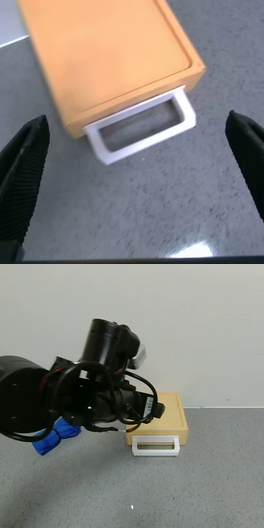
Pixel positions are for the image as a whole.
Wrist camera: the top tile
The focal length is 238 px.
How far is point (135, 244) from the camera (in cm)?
32.2
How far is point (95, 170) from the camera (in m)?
0.349
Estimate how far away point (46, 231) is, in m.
0.328
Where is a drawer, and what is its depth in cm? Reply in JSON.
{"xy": [108, 50], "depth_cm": 32.0}
